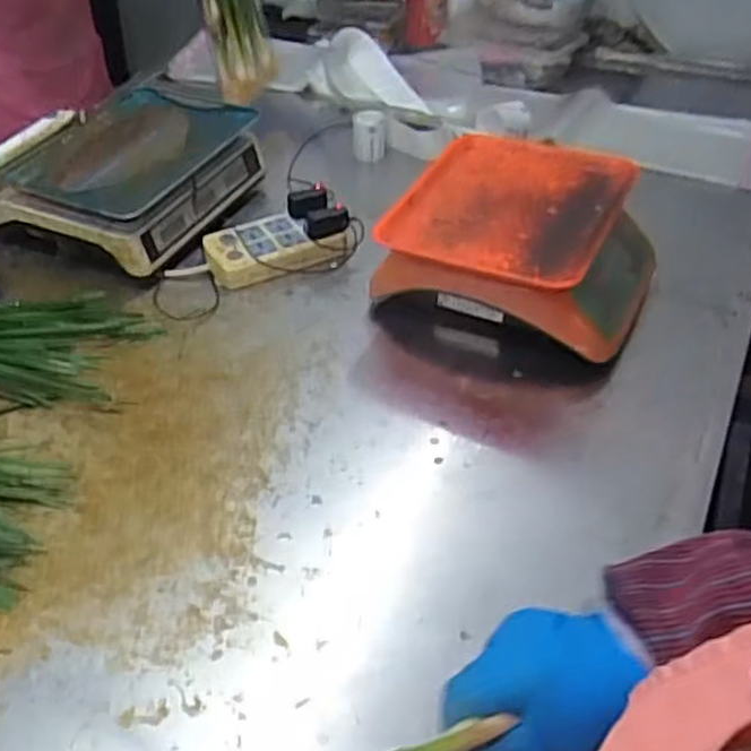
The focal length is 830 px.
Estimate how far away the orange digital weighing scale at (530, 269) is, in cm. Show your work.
Edges: (377, 266), (657, 264)
Actual size: about 34.1 cm
Size in the image = sqrt((657 - 377)^2 + (266 - 264)^2) = 280 px
Distance from the camera = focal length * actual size / size in the image = 830 * 34.1 / 280 = 101.1 cm
